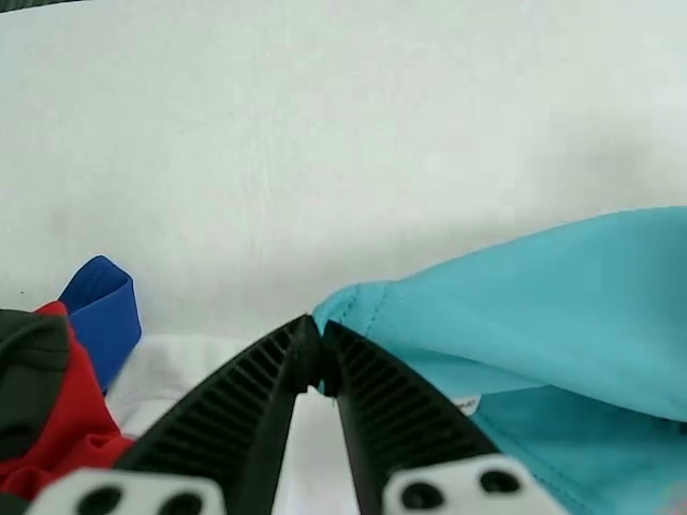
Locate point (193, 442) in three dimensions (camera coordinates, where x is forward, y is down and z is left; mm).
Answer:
(86, 32, 26)

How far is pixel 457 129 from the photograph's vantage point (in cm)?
24.6

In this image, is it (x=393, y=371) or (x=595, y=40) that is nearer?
(x=393, y=371)

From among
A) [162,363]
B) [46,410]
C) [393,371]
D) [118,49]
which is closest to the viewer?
[393,371]

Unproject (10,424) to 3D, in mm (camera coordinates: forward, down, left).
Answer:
(152, 52, 104)

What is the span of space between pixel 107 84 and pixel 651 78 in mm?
296

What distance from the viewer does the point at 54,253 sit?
0.250 m

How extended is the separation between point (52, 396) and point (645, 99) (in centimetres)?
28.4

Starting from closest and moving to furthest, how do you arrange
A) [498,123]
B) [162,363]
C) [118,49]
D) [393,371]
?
[393,371] < [162,363] < [498,123] < [118,49]

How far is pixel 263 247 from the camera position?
23.6 cm

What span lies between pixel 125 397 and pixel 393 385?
0.138 metres

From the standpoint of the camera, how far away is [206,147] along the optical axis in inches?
10.32

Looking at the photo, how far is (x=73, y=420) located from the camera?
16.3cm

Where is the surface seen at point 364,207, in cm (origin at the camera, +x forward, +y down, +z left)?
(23.7, -2.5, -1.0)

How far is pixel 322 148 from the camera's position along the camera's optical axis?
25.2 centimetres

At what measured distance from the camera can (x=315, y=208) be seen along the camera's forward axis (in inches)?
9.45

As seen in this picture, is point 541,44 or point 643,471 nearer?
point 643,471

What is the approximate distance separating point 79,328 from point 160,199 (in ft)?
0.307

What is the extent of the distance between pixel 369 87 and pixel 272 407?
0.207m

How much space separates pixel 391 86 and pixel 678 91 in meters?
0.141

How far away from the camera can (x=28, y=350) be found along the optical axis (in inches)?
6.24

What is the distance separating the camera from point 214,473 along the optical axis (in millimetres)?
80

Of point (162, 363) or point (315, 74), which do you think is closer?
point (162, 363)
